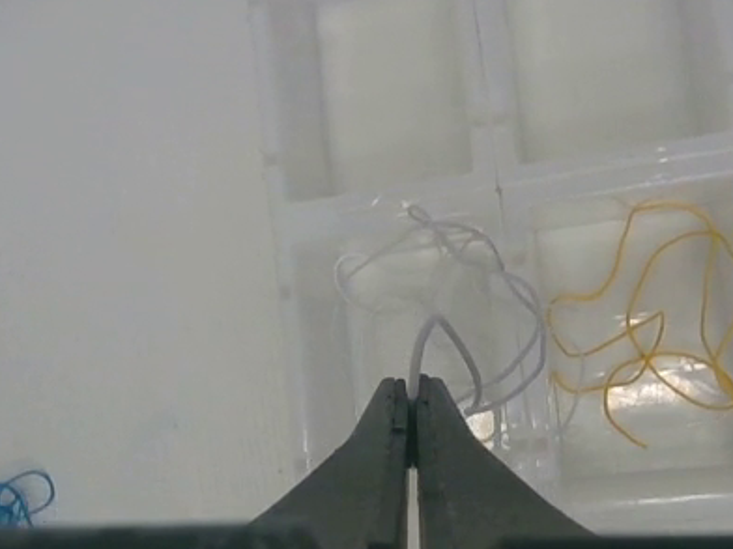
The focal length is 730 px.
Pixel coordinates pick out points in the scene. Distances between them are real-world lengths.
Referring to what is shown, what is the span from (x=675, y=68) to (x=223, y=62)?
11.11 inches

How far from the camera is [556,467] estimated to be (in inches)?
13.31

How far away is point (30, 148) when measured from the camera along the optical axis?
1.734 feet

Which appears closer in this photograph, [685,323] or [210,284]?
[685,323]

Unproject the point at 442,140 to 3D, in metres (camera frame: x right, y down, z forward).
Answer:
(0.046, -0.080, 0.439)

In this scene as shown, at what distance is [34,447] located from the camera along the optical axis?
0.50 meters

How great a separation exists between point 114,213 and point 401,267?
0.20m

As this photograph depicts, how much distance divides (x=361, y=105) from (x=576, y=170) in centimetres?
16.1

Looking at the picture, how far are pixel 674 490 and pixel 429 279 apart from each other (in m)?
0.18

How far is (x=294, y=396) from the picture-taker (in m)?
0.38

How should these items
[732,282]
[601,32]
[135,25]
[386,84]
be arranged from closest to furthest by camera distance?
[732,282], [601,32], [386,84], [135,25]

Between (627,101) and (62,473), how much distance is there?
1.411 ft

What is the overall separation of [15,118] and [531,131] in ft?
1.19

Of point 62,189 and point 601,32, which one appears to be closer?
point 601,32

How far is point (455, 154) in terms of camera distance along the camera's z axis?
0.44 meters

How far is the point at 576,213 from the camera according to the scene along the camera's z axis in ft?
1.30

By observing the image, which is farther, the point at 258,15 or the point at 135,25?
the point at 135,25

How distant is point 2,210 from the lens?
53.1 cm

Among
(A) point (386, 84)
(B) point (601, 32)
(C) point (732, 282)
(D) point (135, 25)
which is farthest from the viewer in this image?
(D) point (135, 25)

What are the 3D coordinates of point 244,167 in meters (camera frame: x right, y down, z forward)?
(-0.078, -0.069, 0.479)

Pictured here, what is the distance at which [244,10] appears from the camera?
491 mm

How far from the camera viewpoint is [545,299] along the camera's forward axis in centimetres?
41.3

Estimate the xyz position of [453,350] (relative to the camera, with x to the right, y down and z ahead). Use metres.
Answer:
(0.051, 0.044, 0.423)
